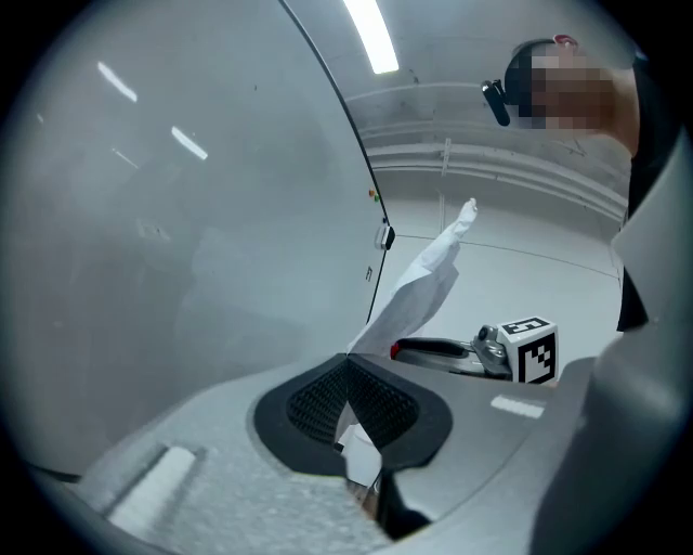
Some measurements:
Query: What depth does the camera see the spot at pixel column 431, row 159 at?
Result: 1366 mm
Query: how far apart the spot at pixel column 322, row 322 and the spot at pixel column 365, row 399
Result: 343 mm
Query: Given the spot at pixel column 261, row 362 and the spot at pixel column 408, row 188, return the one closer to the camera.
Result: The spot at pixel column 261, row 362
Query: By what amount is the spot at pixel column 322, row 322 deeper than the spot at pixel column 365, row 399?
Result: 331 mm
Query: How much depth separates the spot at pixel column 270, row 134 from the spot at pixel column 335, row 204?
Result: 193 mm
